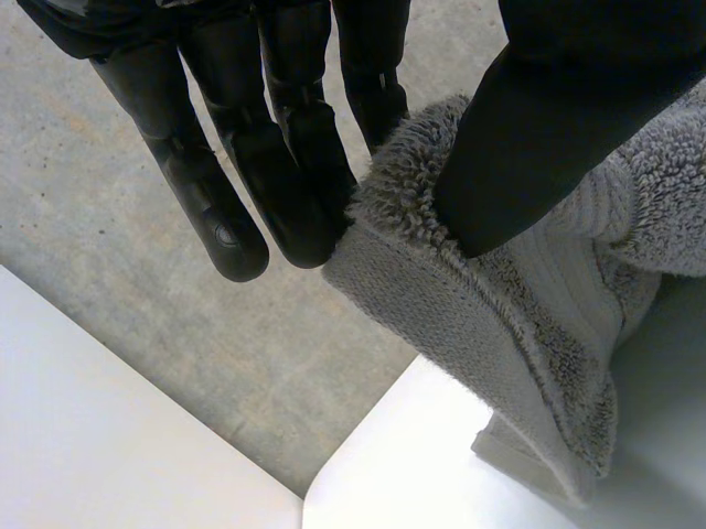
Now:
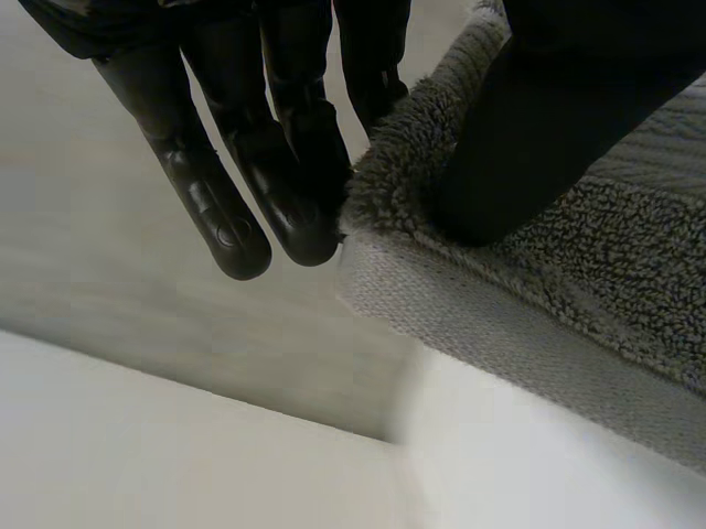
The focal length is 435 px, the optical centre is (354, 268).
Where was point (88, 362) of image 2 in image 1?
[71, 327]
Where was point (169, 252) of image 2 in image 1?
[179, 258]
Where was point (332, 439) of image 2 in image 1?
[256, 480]
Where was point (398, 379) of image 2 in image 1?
[338, 446]
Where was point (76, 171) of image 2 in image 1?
[131, 165]
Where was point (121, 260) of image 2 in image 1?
[137, 250]
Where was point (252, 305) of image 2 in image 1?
[231, 329]
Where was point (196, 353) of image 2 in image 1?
[167, 354]
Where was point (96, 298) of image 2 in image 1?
[102, 274]
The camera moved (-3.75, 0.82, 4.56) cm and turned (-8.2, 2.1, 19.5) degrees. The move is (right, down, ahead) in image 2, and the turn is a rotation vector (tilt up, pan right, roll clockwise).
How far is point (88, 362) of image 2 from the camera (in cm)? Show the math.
Same point in image 1: (71, 327)
Lens distortion: small
With the camera's turn undone = (71, 327) rotated by (8.2, -2.1, -19.5) degrees = (81, 360)
Disparity in x = 81 - 88 = -7 px, too small to triangulate
Estimated depth ≈ 54.7 cm
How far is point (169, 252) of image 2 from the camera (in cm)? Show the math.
Same point in image 1: (179, 258)
Lens distortion: small
With the camera's turn undone = (179, 258) rotated by (8.2, -2.1, -19.5) degrees = (156, 259)
Disparity in x = 156 - 169 = -13 px
Pixels from centre = 156 - 354 = -198 px
Depth = (focal length · move right - pixels from centre · move ahead) / disparity = (435 · (-3.75) - (-198) · 4.56) / (-13) = (-1631.25 - (-902.88)) / (-13) = -728.37 / (-13) = 56.0 cm
